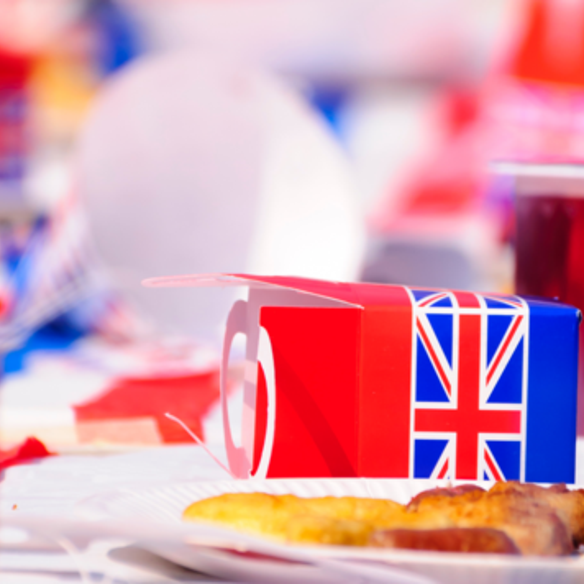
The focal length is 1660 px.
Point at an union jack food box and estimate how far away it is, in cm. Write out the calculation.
Position in the image: (399, 383)
Edges: (146, 284), (576, 399)
Apparent size = √((576 - 146)² + (399 - 284)²) = 445 px
Physical size ≈ 12.4 cm
Distance from the camera = focal length × physical size / apparent size = 1660 × 12.4 / 445 = 46.3 cm
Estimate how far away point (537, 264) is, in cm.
55.7
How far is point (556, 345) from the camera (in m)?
0.464
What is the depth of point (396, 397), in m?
0.459
